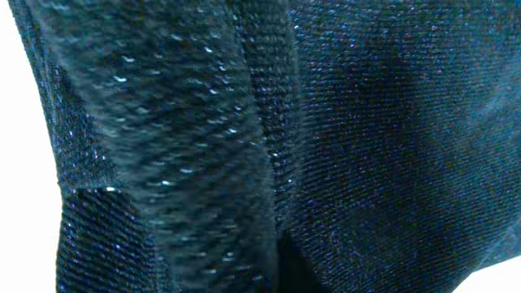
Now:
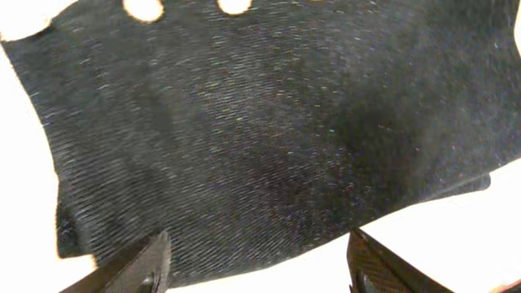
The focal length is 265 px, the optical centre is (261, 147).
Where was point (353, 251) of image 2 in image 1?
on the gripper
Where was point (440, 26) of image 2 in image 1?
out of view
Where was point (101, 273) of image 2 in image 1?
on the gripper
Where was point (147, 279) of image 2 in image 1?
on the gripper
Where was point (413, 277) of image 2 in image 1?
on the gripper
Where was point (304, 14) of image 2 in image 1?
out of view
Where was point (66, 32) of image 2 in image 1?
out of view
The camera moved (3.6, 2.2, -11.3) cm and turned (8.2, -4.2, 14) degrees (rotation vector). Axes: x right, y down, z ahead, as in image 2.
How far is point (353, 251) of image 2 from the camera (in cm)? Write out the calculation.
Same point in image 1: it moves with the camera, so can't triangulate
Estimated depth ≈ 9.1 cm
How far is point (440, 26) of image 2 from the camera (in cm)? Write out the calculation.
Same point in image 1: out of view, so can't triangulate
Estimated depth ≈ 31.6 cm
